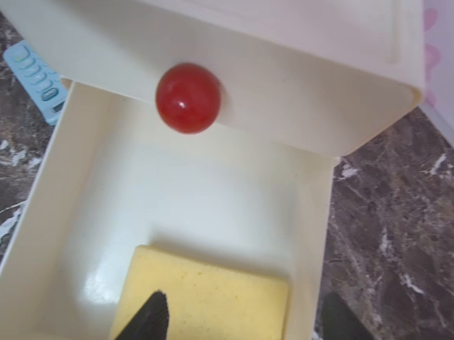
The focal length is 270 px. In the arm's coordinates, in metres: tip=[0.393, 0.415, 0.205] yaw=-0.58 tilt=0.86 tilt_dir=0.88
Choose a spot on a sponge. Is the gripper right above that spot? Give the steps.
Sponge: at (216, 311)
Spot straight below the gripper: (224, 289)
Gap right in the picture ≈ -0.005 m
Gap up in the picture ≈ -0.014 m
Picture right, in the arm's axes = (cos(yaw), sin(yaw)) = (cos(-0.58), sin(-0.58)) = (0.836, -0.548)
Picture up, in the arm's axes = (-sin(yaw), cos(yaw)) = (0.548, 0.836)
Move = gap right × picture right + gap up × picture up = -0.005 × (0.836, -0.548) + (-0.014) × (0.548, 0.836) = (-0.012, -0.009) m
New position = tip + move = (0.393, 0.415) + (-0.012, -0.009) = (0.381, 0.406) m
Distance to move = √((-0.012)² + (-0.009)²) = 0.015 m
Lined up (within 0.02 m)? 0.015 < 0.02, so yes
